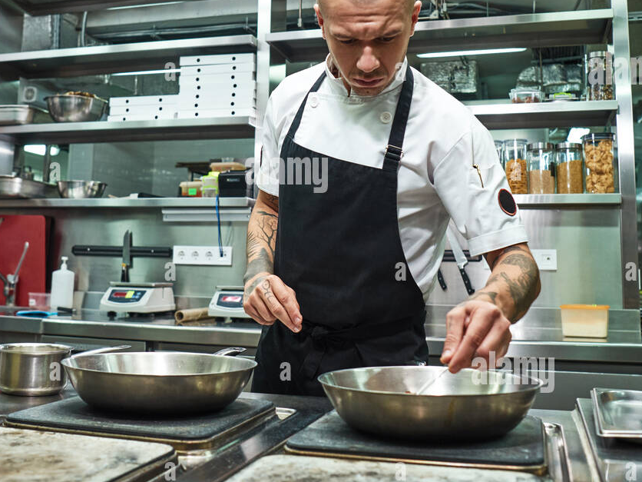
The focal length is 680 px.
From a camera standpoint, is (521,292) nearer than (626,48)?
Yes

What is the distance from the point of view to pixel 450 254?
3.21 metres

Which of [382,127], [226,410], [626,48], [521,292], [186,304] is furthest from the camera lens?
[186,304]

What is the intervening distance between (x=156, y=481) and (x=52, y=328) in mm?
2607

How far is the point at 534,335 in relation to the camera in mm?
2958

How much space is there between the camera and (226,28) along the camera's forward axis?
4.33 metres

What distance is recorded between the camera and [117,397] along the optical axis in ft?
3.15

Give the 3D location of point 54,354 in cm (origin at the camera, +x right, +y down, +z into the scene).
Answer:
(-49, 21, 125)

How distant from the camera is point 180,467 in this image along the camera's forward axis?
2.58 feet

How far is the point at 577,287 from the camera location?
3284 millimetres

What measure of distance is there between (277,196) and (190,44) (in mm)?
1992

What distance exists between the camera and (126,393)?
0.95 m

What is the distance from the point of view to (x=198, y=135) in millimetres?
3790

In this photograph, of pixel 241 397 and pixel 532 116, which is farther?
pixel 532 116

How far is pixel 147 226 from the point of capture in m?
3.83

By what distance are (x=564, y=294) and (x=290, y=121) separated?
2026 mm

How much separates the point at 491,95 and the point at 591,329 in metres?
2.29

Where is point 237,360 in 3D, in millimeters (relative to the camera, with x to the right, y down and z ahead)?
(-137, 196, 1117)

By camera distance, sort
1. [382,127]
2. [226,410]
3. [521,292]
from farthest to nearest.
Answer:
[382,127] > [521,292] > [226,410]

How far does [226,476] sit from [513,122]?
9.46ft

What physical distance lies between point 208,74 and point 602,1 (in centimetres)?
211

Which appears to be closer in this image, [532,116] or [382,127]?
[382,127]

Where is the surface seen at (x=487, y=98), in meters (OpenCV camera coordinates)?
(1.09, -0.94, 4.46)
